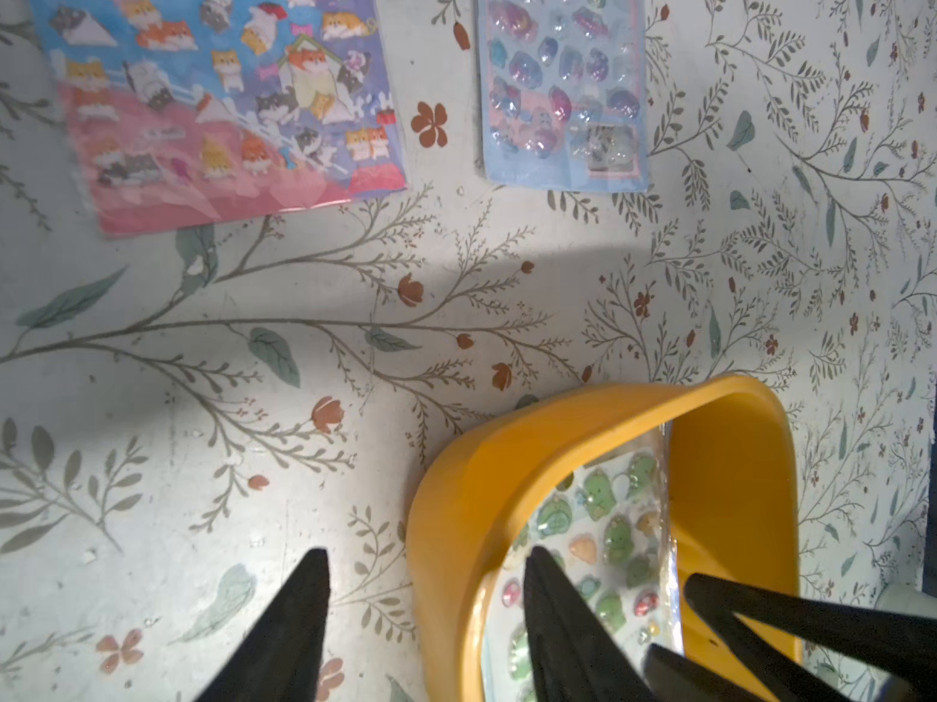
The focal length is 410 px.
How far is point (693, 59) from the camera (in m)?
0.223
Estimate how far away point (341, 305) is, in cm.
14.5
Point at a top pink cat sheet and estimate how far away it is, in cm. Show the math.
Position in the image: (225, 91)
Edge pixels: (65, 107), (383, 62)
Size in pixels = sqrt((383 - 65)^2 + (107 - 62)^2) = 321 px
Actual size ≈ 9.5 cm
Distance from the camera = focal length * actual size / size in pixels = 410 * 9.5 / 321 = 12.1 cm
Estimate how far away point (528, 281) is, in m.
0.182
